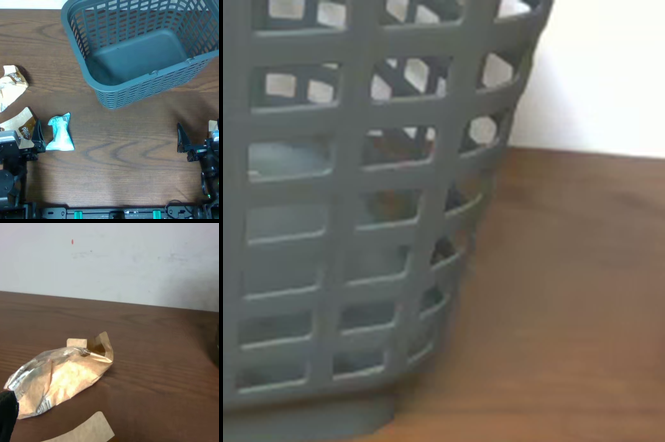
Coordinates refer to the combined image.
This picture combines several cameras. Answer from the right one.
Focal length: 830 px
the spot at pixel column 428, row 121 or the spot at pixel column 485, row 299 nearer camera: spot at pixel column 428, row 121
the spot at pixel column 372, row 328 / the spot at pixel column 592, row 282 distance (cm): 21.8
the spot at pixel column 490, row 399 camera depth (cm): 37.8
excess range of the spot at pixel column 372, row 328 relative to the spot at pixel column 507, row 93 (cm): 4.5
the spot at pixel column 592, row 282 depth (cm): 48.2
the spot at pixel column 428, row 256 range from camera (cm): 27.2
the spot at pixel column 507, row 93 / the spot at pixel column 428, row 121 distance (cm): 2.3
